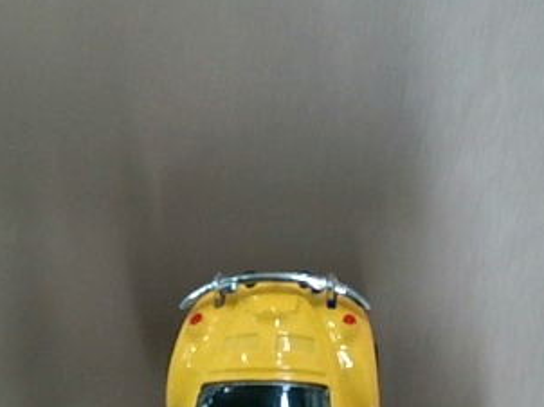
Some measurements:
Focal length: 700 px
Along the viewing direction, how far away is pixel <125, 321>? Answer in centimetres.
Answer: 17.8
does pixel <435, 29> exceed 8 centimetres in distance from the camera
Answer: Yes.
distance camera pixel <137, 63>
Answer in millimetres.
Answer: 173
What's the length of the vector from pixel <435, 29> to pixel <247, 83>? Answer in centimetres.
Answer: 4.6
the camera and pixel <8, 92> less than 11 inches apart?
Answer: Yes.
